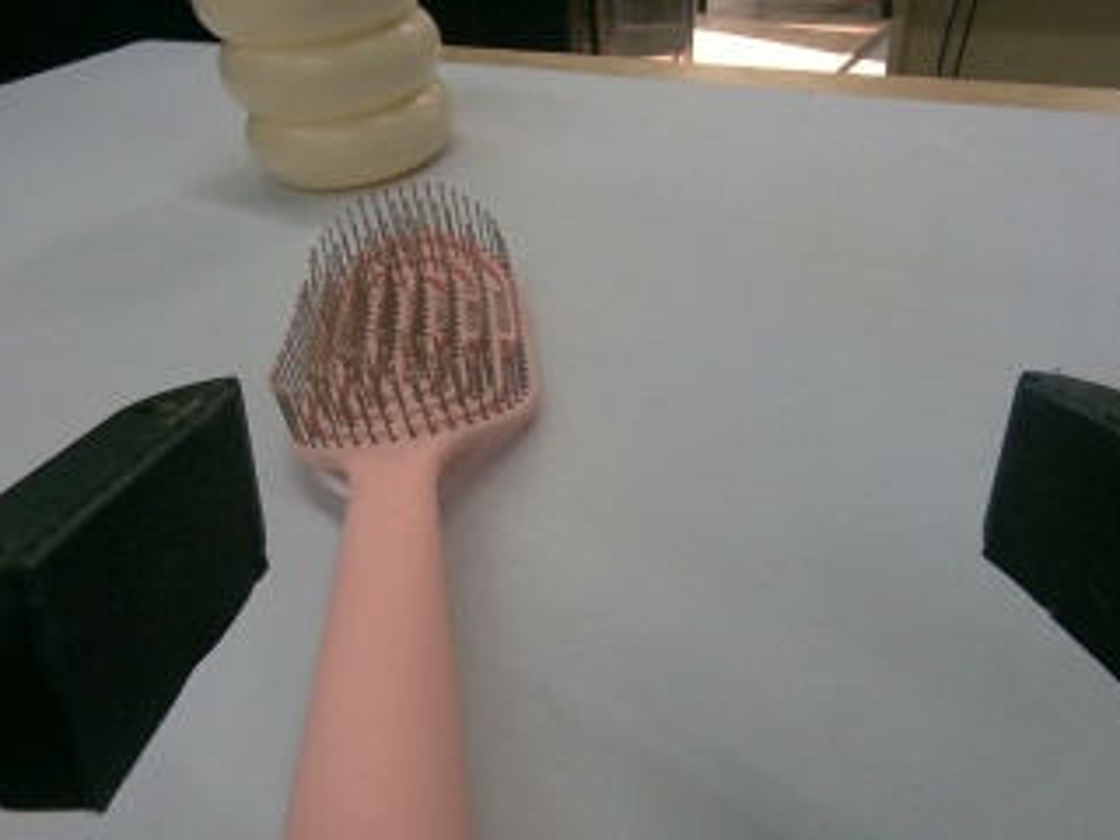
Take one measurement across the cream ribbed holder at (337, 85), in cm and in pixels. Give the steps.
Actual size: about 9.8 cm
Edges: (229, 94), (446, 94)
Size in the image = 446 - 229 = 217 px
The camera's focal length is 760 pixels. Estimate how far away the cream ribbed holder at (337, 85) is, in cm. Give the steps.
Distance from the camera = focal length * actual size / size in the image = 760 * 9.8 / 217 = 34.3 cm
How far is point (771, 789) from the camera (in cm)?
13.2
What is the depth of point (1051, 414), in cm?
8.2
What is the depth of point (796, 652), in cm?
15.2
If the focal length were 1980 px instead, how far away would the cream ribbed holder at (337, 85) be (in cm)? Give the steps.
Distance from the camera = focal length * actual size / size in the image = 1980 * 9.8 / 217 = 89.4 cm
